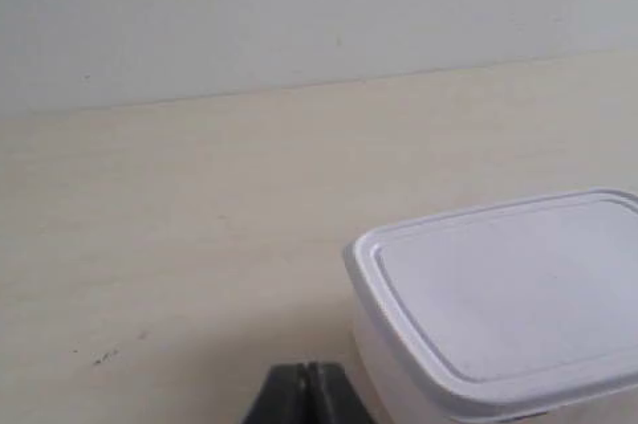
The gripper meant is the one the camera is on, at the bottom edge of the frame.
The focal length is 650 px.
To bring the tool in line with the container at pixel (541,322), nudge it right.
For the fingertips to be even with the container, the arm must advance one hundred sixty-seven millimetres.
